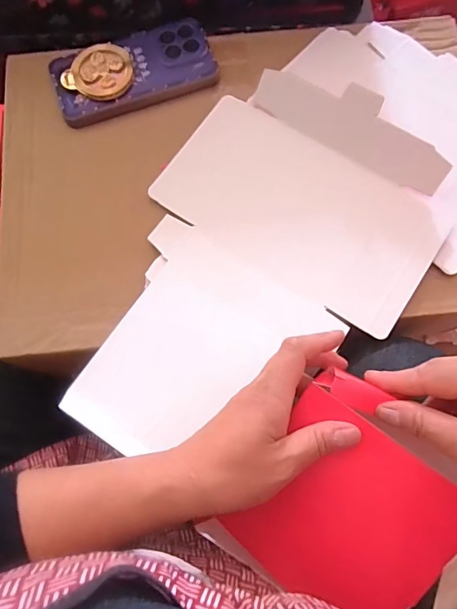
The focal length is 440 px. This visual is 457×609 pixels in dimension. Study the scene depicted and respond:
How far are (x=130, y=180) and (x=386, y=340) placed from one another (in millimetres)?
261

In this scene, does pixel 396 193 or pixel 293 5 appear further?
pixel 293 5

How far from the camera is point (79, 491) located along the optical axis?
0.250 m

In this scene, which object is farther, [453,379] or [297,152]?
[297,152]

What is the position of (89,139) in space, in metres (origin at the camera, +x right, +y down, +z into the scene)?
(-0.130, -0.155, 0.411)

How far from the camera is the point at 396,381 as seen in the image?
0.280m

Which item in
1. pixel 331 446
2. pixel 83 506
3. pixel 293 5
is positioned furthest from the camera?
pixel 293 5

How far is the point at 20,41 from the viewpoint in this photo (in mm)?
444

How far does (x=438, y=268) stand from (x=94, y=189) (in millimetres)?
307

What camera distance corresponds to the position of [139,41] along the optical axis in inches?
16.68

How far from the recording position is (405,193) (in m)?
0.381

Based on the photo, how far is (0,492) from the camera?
0.251 meters

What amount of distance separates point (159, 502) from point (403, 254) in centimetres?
26.8

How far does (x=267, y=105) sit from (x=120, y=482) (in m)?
0.336

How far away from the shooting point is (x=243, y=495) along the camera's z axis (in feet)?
0.826

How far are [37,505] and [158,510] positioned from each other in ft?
0.220

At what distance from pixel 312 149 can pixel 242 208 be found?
87mm

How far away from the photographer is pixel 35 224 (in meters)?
0.389

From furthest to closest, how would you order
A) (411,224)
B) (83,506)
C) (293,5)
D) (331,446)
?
(293,5)
(411,224)
(331,446)
(83,506)

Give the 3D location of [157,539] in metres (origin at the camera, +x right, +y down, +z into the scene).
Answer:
(-0.048, 0.160, 0.300)

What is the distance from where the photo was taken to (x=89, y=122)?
40.7cm

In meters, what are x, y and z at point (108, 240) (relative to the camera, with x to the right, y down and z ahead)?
(-0.105, -0.056, 0.386)

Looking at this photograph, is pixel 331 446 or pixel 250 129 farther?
pixel 250 129
